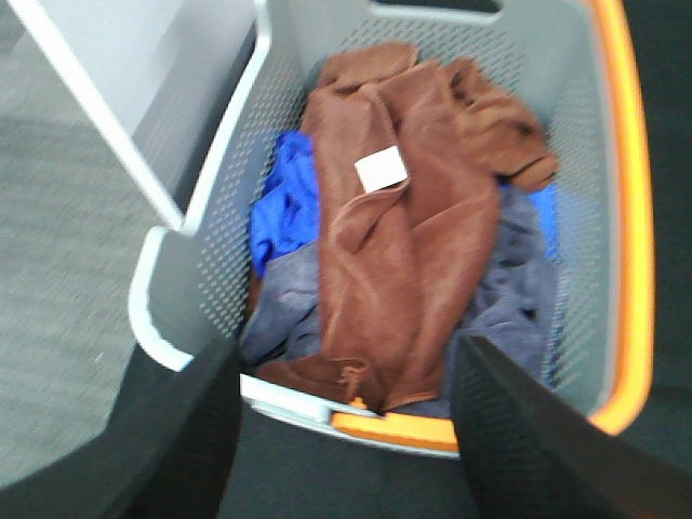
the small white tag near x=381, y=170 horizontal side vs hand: right
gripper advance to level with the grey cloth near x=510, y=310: 23 centimetres
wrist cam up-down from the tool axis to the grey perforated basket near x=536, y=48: up by 6 centimetres
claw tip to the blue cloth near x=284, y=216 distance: 33 centimetres
